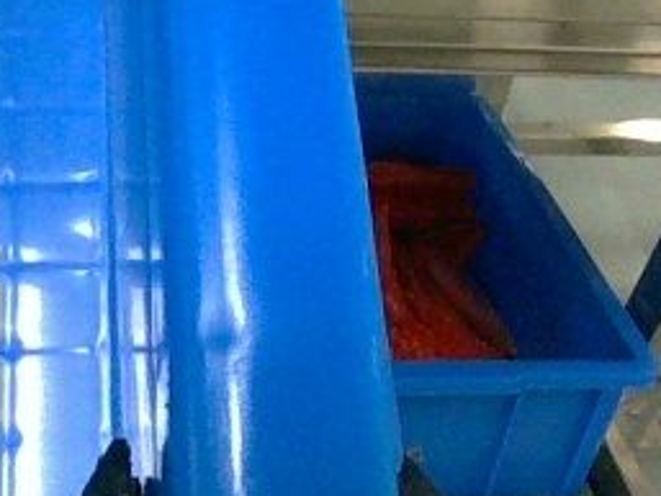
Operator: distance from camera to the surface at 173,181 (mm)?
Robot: Around 83 millimeters.
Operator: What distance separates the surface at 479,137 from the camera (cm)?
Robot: Around 104.9 centimeters.
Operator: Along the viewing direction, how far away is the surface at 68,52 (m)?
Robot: Around 0.252 meters.
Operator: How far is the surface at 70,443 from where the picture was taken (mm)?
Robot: Around 220 millimeters.
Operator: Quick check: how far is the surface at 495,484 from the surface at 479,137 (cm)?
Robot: Around 33.4 centimeters.
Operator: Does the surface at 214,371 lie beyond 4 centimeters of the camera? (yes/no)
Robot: Yes.
